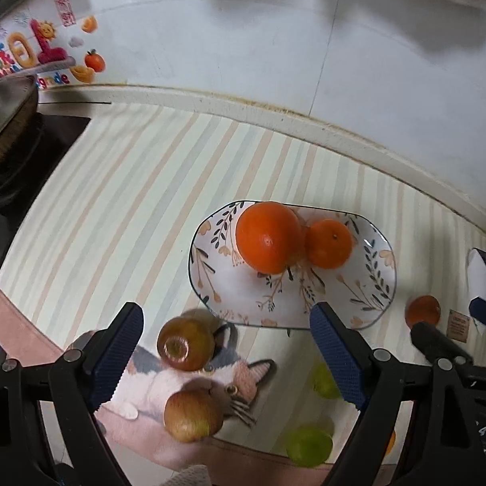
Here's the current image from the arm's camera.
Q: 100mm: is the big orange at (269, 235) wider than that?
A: no
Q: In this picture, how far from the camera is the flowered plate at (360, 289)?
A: It's about 28.7cm away.
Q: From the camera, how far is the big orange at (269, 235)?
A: Roughly 24.7cm.
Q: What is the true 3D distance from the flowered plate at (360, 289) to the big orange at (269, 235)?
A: Just about 15.8cm.
